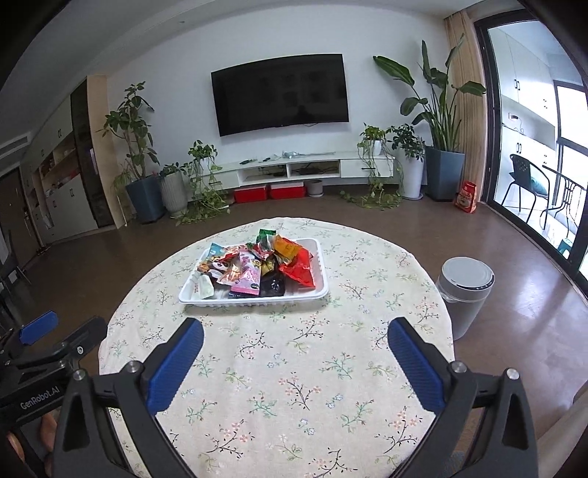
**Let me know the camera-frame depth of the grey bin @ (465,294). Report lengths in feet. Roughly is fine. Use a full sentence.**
From the viewpoint of this photo, the grey bin @ (465,294) is 2ft away.

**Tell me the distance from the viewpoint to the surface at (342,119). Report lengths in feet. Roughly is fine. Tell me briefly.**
The surface at (342,119) sits 6ft from the camera.

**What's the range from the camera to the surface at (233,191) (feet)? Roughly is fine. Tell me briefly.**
The surface at (233,191) lies at roughly 7ft from the camera.

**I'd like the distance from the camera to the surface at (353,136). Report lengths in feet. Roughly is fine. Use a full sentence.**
The photo places the surface at (353,136) at a depth of 7ft.

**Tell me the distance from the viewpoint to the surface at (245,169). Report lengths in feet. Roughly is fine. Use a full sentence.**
The distance from the camera to the surface at (245,169) comes out to 7ft.

